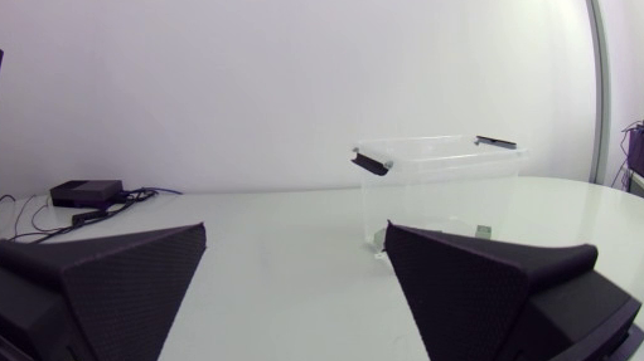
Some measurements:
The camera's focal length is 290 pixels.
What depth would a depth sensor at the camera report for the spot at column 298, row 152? Around 78.0 cm
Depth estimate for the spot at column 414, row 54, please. Around 73.5 cm
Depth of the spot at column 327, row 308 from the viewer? Around 33.8 cm
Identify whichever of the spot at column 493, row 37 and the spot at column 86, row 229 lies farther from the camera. The spot at column 493, row 37
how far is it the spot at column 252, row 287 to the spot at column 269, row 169 Around 44.8 cm
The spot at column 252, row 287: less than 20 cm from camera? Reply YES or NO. NO
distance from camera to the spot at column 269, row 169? Around 78.4 cm
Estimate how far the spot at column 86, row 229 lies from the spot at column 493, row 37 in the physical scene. Around 129.9 cm
